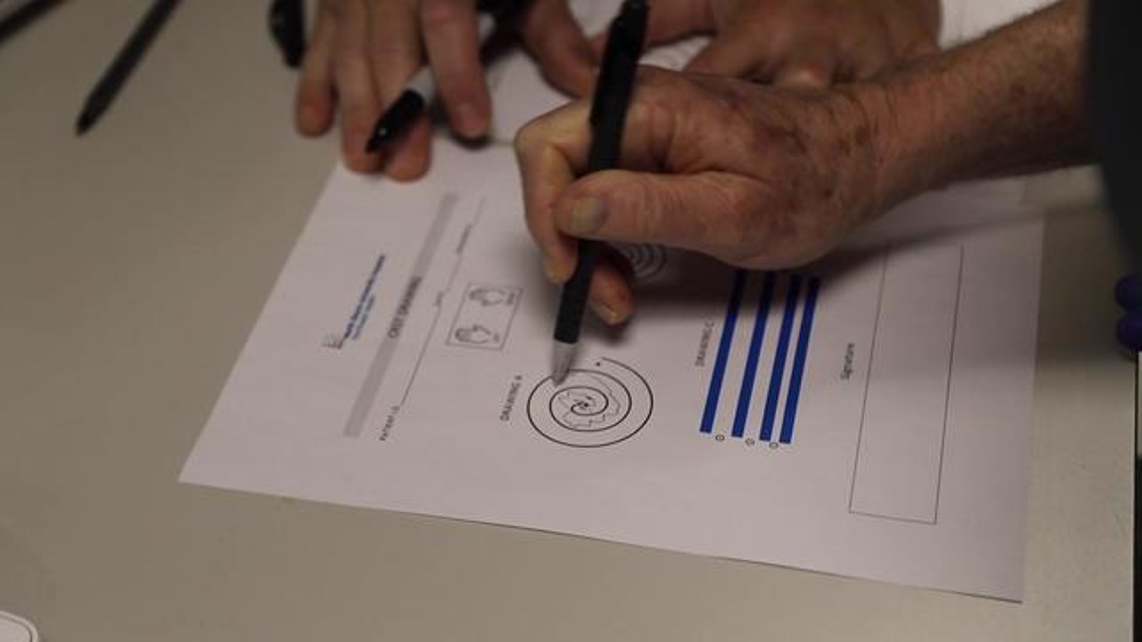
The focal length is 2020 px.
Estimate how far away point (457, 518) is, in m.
0.706
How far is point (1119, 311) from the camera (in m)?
0.745
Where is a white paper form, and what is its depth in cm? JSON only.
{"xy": [661, 398], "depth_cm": 73.4}
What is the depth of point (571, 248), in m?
0.730
